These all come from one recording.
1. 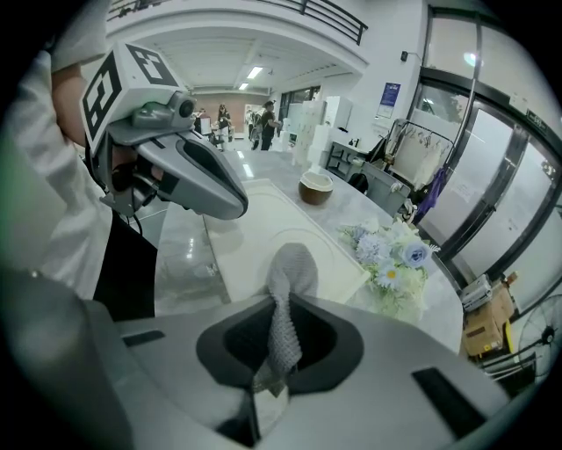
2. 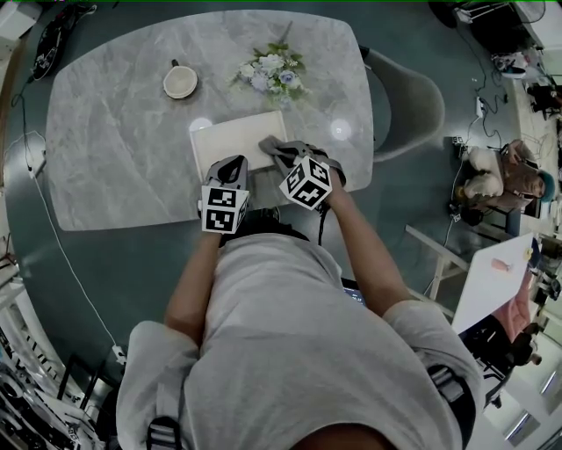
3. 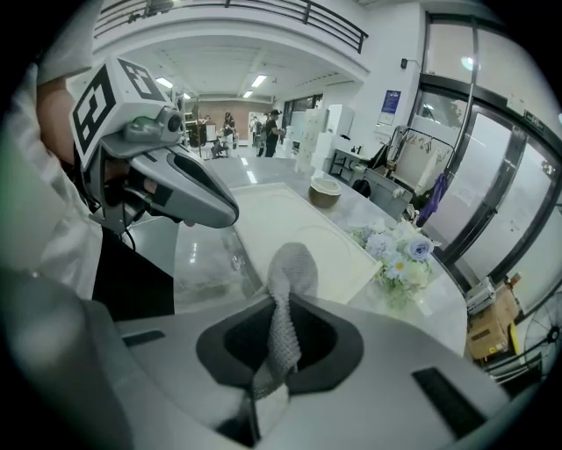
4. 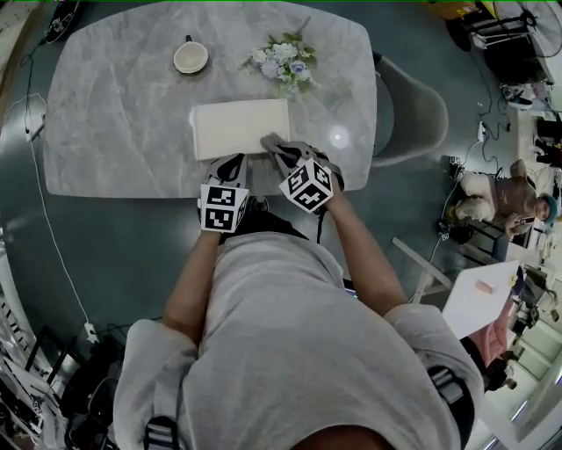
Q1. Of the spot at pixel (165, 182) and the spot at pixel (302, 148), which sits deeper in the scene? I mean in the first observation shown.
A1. The spot at pixel (302, 148).

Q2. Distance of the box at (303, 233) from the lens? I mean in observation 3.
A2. 0.19 m.

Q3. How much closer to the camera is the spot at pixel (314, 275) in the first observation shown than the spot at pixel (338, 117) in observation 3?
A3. 2.01 m.

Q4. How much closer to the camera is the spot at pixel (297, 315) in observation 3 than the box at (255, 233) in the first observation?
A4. 0.08 m.

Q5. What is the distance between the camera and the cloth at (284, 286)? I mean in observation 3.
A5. 0.11 m.

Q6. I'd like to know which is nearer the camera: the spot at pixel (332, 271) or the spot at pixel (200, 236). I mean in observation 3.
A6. The spot at pixel (332, 271).

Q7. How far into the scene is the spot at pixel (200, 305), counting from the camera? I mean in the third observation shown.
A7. 0.15 m.

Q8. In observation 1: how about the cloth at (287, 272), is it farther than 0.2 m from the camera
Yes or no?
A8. No.

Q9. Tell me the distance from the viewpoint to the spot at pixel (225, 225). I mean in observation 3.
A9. 0.13 m.

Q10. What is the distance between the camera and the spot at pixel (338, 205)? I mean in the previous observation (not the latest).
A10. 0.42 m.

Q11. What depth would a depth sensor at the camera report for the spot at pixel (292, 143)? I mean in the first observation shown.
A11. 3.66 m.

